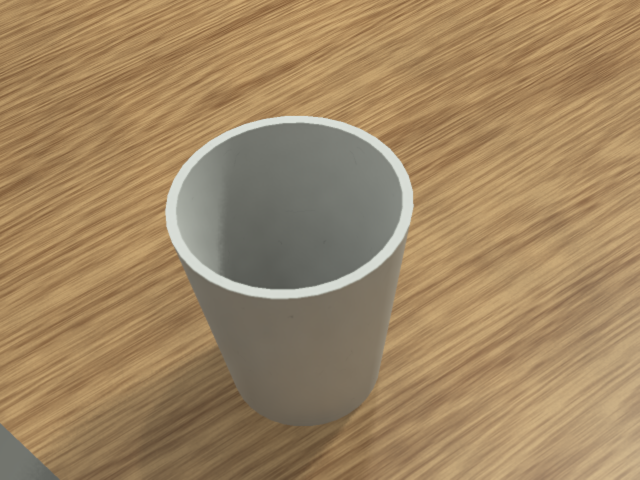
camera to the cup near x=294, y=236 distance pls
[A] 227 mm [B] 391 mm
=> B
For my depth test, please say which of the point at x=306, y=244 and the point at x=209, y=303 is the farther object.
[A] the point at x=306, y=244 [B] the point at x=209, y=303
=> A
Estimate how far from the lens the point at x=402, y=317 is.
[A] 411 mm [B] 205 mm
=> A
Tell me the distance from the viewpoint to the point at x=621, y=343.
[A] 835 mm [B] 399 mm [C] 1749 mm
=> B
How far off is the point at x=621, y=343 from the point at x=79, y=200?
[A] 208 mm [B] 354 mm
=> A
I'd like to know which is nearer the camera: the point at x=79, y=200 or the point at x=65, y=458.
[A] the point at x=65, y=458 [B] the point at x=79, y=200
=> A
